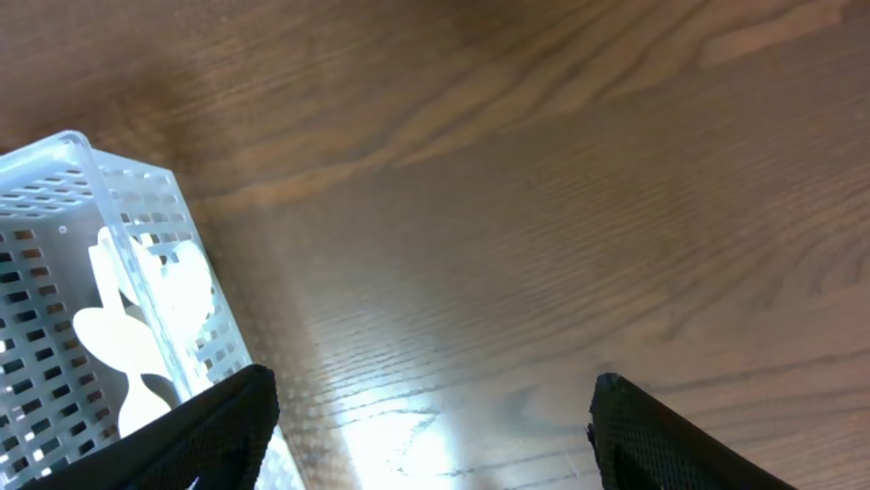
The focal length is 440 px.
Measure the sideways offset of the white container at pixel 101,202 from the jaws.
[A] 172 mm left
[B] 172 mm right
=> [A] 172 mm left
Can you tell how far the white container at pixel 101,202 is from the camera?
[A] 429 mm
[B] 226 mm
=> [B] 226 mm
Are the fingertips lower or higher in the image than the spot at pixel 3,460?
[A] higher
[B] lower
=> [A] higher
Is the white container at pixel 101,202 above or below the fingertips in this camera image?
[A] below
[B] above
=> [B] above
